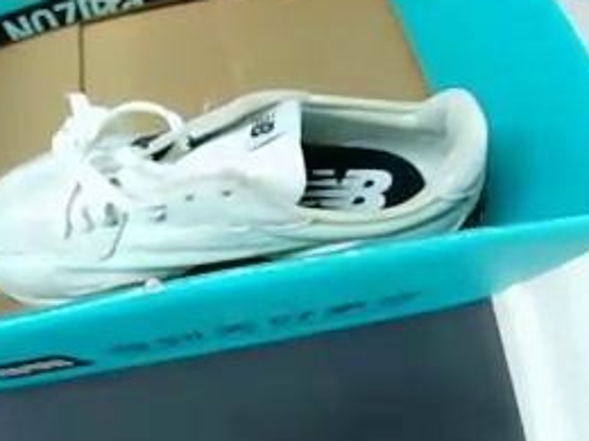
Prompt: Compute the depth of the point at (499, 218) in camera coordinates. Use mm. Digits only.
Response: 283

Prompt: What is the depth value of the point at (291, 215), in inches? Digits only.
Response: 7.6

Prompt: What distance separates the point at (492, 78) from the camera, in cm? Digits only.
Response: 26.5

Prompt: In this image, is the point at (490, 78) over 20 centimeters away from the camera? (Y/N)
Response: Y

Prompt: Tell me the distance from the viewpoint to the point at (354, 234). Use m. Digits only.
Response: 0.207

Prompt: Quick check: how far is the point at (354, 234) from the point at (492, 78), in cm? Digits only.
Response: 14.5

